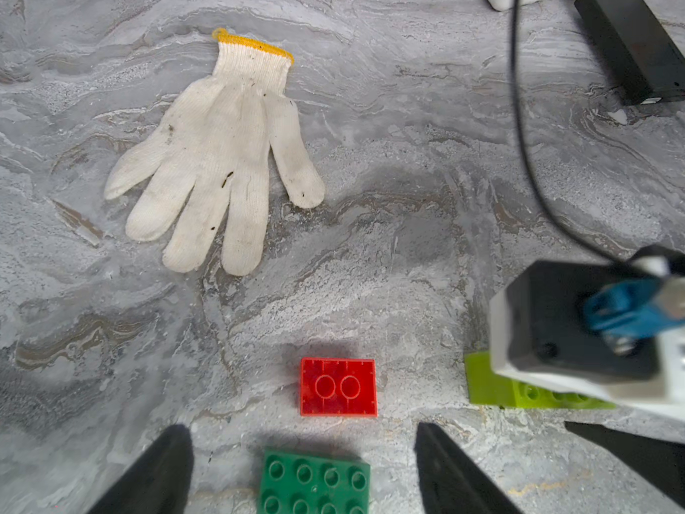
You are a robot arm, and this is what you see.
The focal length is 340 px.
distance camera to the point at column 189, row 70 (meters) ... 0.292
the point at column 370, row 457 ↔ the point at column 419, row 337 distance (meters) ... 0.085
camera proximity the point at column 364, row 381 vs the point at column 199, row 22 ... point at column 364, row 381
